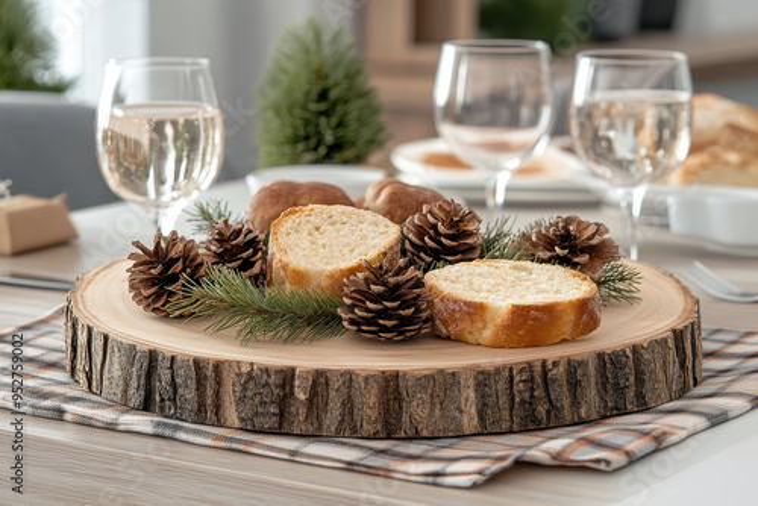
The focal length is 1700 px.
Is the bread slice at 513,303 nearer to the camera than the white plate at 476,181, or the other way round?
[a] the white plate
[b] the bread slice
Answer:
[b]
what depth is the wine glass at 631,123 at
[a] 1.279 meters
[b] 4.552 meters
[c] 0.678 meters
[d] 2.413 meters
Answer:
[a]
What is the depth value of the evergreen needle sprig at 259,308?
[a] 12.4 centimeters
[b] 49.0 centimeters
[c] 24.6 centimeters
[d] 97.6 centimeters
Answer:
[d]
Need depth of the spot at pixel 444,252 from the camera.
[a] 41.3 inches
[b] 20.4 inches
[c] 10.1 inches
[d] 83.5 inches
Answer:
[a]
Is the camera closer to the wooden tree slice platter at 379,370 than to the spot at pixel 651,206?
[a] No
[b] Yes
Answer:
[b]
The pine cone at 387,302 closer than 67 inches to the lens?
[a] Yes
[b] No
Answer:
[a]
